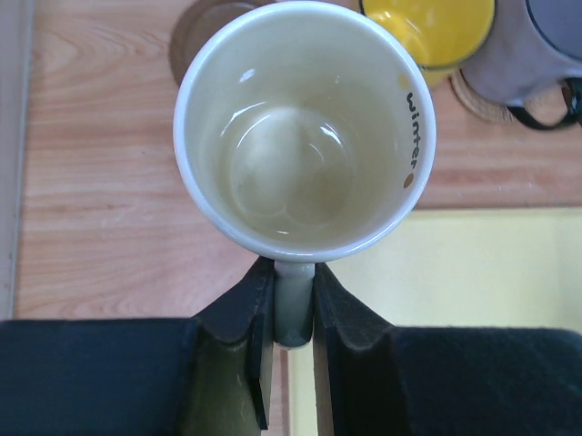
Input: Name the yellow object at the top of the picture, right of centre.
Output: It is a yellow cup.
Input: distance from camera to the cream cup at (305, 127), in millimetres? Format: JSON
Output: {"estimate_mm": 148}
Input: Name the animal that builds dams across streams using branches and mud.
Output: The beaver
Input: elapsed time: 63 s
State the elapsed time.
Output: 63 seconds
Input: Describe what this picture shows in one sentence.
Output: A dark gripper holds a cream-coloured cup by its handle above a wooden surface, with other cups and a pale yellow panel nearby.
